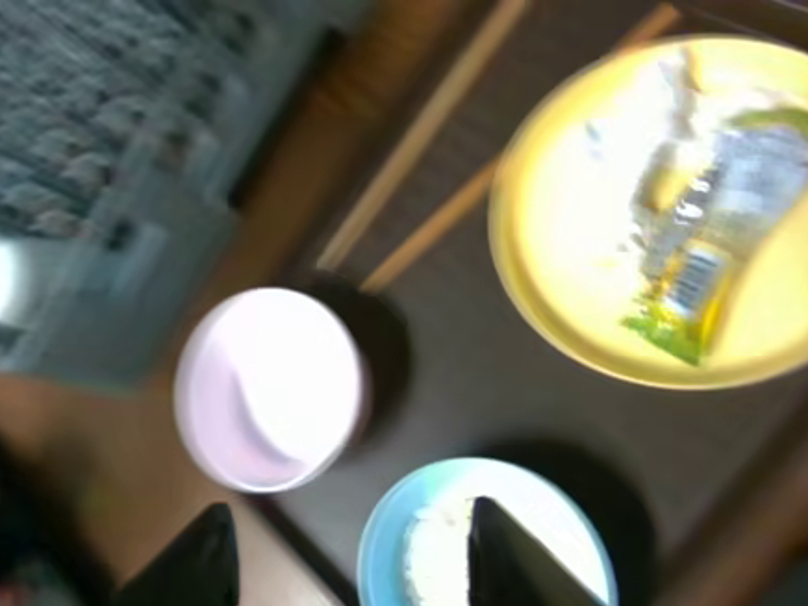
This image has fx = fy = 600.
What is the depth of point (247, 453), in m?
0.386
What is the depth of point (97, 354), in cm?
41.8
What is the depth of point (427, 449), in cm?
35.5
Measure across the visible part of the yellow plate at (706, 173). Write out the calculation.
Actual span ≈ 18.1 cm
Edge pixels: (706, 37), (706, 388)
Span in pixels = 388 − 37 = 351 px
